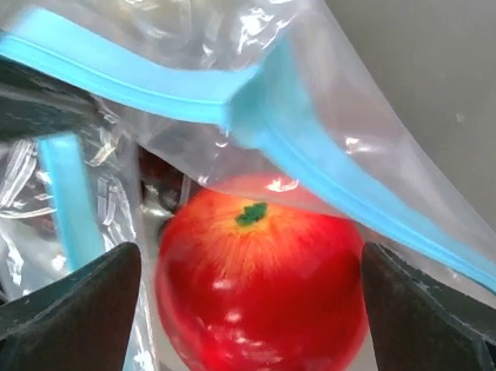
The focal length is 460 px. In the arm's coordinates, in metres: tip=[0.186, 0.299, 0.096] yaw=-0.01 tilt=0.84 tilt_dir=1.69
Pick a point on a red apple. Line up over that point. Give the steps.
Red apple: at (259, 297)
Where the gripper would land: (249, 251)
Offset right in the picture: about 0.005 m
Offset up in the picture: about -0.012 m
Picture right, in the arm's axes = (cos(yaw), sin(yaw)) = (cos(-0.01), sin(-0.01)) = (1.000, -0.010)
Picture up, in the arm's axes = (-sin(yaw), cos(yaw)) = (0.010, 1.000)
Move = offset right * picture right + offset up * picture up = 0.005 * (1.000, -0.010) + (-0.012) * (0.010, 1.000) = (0.005, -0.012) m
Target = tip + move = (0.186, 0.299) + (0.005, -0.012) = (0.191, 0.287) m
Length of the move = sqrt(0.005^2 + (-0.012)^2) = 0.013 m
Lined up before the move (within 0.02 m)? 0.013 < 0.02, so yes
